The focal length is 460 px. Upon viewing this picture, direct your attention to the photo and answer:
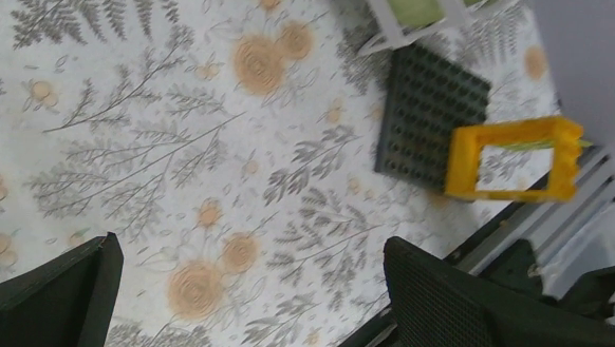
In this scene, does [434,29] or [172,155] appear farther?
[434,29]

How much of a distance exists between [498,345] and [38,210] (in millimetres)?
259

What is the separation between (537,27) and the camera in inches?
21.99

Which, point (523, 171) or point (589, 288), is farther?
point (523, 171)

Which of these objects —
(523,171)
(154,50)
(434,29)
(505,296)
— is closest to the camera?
(505,296)

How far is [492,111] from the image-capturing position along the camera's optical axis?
0.504 metres

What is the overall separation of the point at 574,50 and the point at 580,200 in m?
0.193

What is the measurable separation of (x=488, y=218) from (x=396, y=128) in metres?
0.168

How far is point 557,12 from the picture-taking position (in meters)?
0.614

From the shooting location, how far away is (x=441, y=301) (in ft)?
0.346

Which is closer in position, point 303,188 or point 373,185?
point 303,188

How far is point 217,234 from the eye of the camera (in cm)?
32.0

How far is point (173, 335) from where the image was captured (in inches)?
11.77

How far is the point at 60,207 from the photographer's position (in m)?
0.261

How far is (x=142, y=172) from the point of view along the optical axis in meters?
0.291

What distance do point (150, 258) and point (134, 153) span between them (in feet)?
0.233

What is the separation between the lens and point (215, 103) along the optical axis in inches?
12.68

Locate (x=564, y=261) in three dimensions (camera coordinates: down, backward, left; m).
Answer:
(0.106, -0.577, -0.306)

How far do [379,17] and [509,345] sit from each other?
313 mm

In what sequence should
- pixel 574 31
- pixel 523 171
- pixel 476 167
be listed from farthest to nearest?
pixel 574 31, pixel 523 171, pixel 476 167

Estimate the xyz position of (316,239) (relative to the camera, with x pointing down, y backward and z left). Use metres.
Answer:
(0.054, -0.370, -0.006)

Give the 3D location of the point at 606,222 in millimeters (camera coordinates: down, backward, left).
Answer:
(64, -637, -388)

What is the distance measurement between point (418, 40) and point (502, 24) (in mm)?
135
